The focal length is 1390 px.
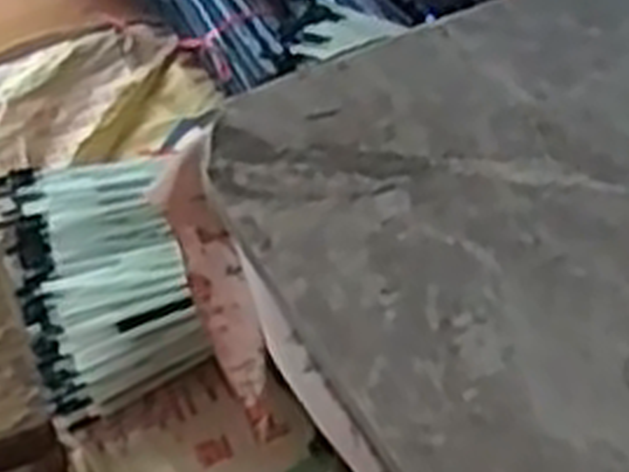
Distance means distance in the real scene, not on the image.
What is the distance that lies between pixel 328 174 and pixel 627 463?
0.133 metres

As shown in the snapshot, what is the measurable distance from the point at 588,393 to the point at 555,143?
94mm

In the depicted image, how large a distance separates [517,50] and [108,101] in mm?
1107

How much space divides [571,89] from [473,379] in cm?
12.0

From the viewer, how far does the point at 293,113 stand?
18.08 inches

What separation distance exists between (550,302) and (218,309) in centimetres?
16.6

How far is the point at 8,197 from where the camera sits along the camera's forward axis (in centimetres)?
134.5

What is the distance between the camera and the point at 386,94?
463 millimetres

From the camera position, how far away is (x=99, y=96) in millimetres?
1538

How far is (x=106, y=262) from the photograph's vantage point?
1279 mm

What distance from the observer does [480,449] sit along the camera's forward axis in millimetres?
385

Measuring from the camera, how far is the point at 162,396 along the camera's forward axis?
1.286m

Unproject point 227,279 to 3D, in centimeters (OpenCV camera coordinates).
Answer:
(-3.2, 1.6, 53.4)

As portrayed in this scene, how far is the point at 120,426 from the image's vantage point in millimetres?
1281

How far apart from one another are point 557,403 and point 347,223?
0.088m

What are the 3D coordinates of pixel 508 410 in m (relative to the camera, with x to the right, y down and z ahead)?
(0.055, 0.050, 0.393)

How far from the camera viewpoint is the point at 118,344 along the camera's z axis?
3.987 ft

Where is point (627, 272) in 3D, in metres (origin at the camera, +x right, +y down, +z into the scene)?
(0.096, 0.011, 0.421)
